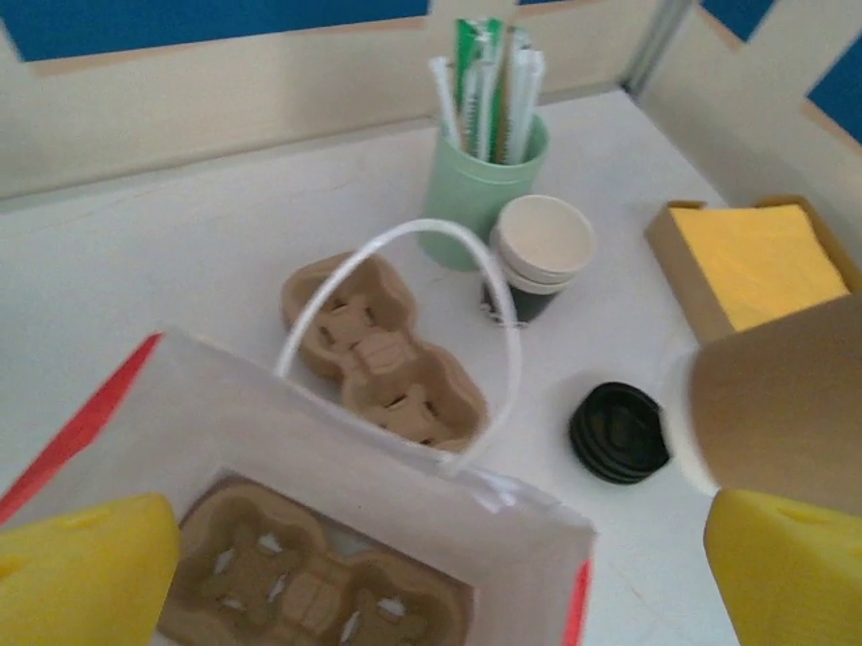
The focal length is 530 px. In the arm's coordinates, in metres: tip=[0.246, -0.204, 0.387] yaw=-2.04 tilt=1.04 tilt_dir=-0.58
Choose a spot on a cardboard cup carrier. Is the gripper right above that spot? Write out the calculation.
Cardboard cup carrier: at (325, 586)
Spot straight below the gripper: (355, 631)
Gap right in the picture ≈ -0.025 m
Gap up in the picture ≈ 0.027 m
Picture right, in the arm's axes = (cos(yaw), sin(yaw)) = (cos(-2.04), sin(-2.04)) = (-0.452, -0.892)
Picture up, in the arm's axes = (-sin(yaw), cos(yaw)) = (0.892, -0.452)
Move = gap right · picture right + gap up · picture up = -0.025 · (-0.452, -0.892) + 0.027 · (0.892, -0.452) = (0.035, 0.010) m
Goal = tip + move = (0.246, -0.204) + (0.035, 0.010) = (0.281, -0.194) m
Length of the move = √(0.035² + 0.010²) = 0.036 m
Lined up (within 0.02 m)? 0.036 ≥ 0.02, so no
